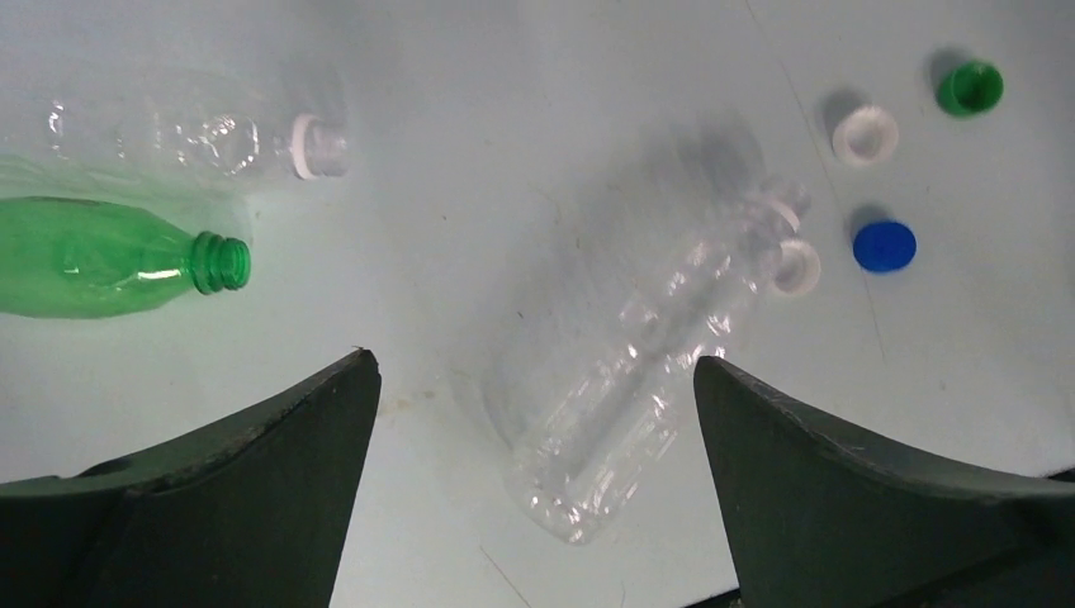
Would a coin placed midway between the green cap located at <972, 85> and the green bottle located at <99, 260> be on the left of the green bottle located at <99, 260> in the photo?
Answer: No
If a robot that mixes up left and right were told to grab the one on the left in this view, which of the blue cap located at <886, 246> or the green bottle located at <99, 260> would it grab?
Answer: The blue cap
